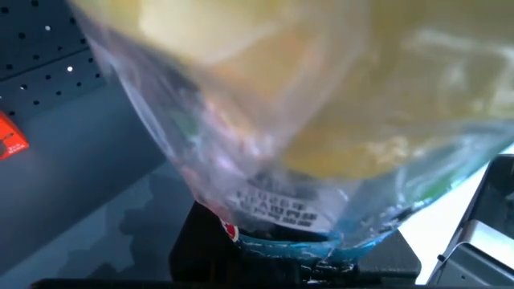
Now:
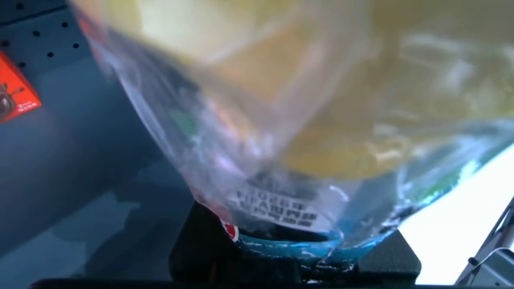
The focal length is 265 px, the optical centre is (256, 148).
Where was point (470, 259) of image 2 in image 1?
[438, 256]
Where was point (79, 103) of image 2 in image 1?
[62, 142]
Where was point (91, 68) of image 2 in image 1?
[73, 111]
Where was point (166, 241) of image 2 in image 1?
[141, 255]
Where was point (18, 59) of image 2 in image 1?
[8, 109]
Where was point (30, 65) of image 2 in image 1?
[19, 113]
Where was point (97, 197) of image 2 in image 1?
[79, 222]
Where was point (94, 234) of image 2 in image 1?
[76, 254]
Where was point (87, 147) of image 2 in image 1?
[70, 179]
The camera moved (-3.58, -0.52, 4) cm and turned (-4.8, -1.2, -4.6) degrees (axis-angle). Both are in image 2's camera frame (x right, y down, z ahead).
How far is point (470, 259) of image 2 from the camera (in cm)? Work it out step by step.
Same point in image 1: (438, 256)
Lens distortion: small
Corrected for the turn = (438, 256) rotated by (4.8, 1.2, 4.6) degrees = (432, 246)
Shift in x = 432 - 470 = -38 px
Pixels from centre = 432 - 256 = 176 px
Depth = (focal length * move right - pixels from centre * move ahead) / shift = (265 * (-3.58) - 176 * 4) / (-38) = (-948.7 - 704) / (-38) = -1652.7 / (-38) = 43.5 cm
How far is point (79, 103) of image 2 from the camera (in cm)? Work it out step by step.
Same point in image 1: (62, 142)
Lens distortion: small
Corrected for the turn = (62, 142) rotated by (4.8, 1.2, 4.6) degrees = (71, 105)
Shift in x = 71 - 79 = -8 px, too small to triangulate
Depth ≈ 25.4 cm
